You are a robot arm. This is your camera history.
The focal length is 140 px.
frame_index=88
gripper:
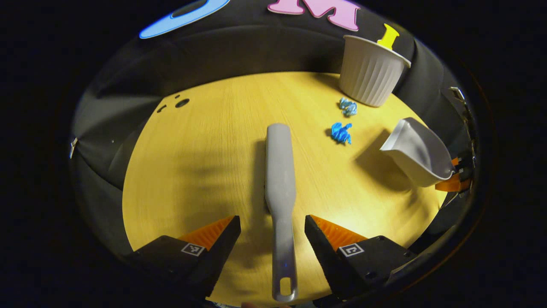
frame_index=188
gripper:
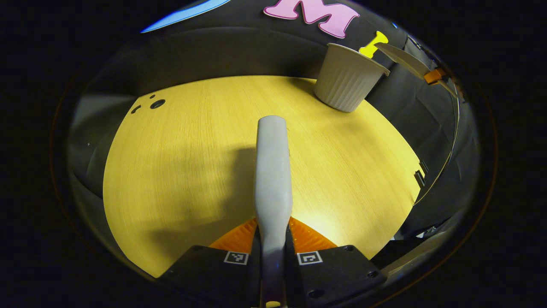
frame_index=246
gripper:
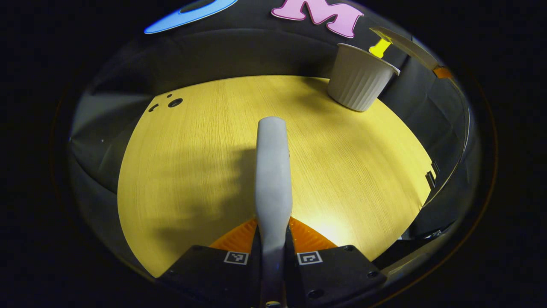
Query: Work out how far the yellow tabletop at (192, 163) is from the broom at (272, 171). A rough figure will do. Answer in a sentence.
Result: The yellow tabletop at (192, 163) and the broom at (272, 171) are 0.16m apart.
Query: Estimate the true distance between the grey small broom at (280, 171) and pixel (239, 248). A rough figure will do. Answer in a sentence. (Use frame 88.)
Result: The distance separating the grey small broom at (280, 171) and pixel (239, 248) is roughly 0.13m.
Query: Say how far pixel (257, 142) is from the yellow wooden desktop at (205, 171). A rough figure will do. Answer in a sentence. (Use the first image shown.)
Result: The 3D distance between pixel (257, 142) and the yellow wooden desktop at (205, 171) comes to 0.10m.
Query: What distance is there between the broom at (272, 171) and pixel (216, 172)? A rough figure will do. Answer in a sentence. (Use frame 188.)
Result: Between the broom at (272, 171) and pixel (216, 172), the distance is 0.12m.
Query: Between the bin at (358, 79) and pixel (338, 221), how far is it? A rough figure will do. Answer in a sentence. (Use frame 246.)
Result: The distance of pixel (338, 221) from the bin at (358, 79) is about 0.34m.
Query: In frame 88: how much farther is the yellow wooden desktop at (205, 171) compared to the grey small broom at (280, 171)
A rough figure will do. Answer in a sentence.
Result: The depth gap between the grey small broom at (280, 171) and the farther yellow wooden desktop at (205, 171) is 0.05m.
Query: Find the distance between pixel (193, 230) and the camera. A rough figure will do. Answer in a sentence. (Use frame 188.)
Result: From where the picture was taken, pixel (193, 230) is about 0.13m away.
